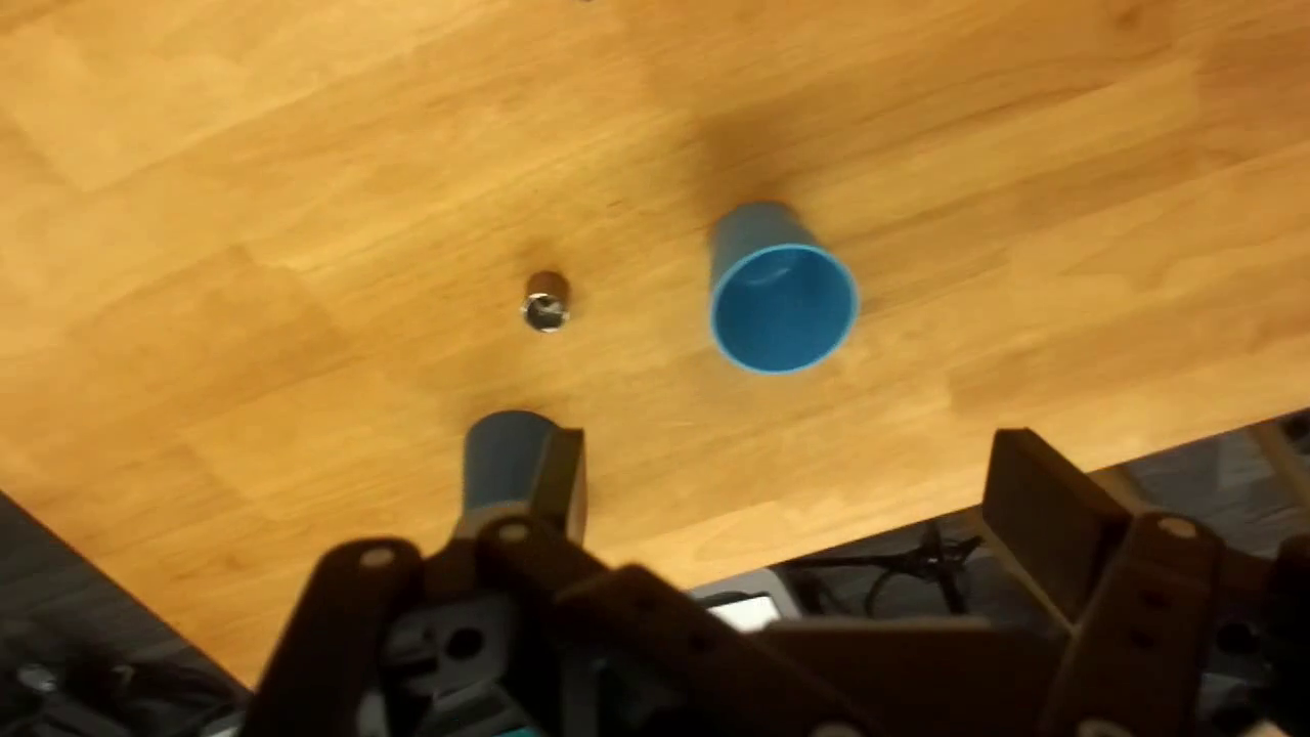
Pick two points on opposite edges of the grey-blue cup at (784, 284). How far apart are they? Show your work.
Physical size ≈ 9.7 cm
Edge pixels: (784, 205), (784, 373)
Size in the image = 373 - 205 = 168 px
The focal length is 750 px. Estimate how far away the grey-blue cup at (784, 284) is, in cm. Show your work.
Depth = focal length × physical size / size in the image = 750 × 9.7 / 168 = 43.3 cm
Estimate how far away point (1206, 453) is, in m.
1.607
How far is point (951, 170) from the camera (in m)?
0.438
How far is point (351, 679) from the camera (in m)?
0.084
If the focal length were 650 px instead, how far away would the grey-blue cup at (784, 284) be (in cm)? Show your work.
Depth = focal length × physical size / size in the image = 650 × 9.7 / 168 = 37.5 cm
